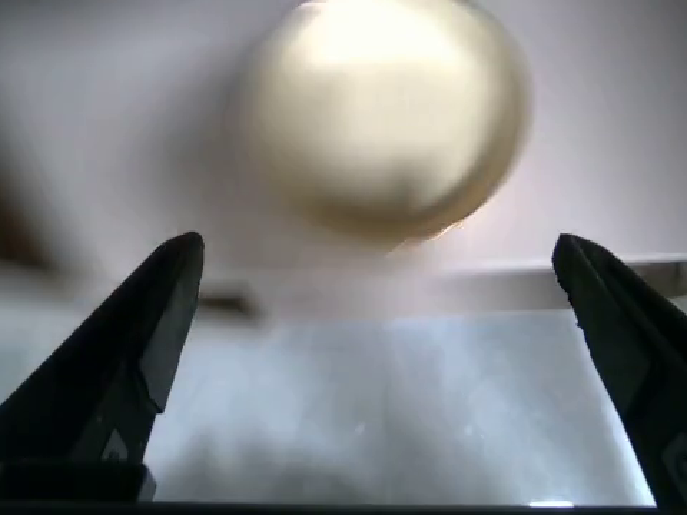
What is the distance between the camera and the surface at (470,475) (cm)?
From where the picture was taken, the surface at (470,475) is about 62.7 cm away.
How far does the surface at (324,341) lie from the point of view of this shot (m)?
Seen from the camera, the surface at (324,341) lies at a depth of 0.667 m.
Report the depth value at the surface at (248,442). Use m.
Along the camera's viewing axis, the surface at (248,442) is 0.689 m out.
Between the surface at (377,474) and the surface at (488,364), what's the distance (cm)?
The distance of the surface at (377,474) from the surface at (488,364) is about 22.0 cm.
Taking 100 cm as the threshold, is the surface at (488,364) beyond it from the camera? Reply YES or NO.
NO.
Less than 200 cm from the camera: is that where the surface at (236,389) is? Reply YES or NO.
YES.
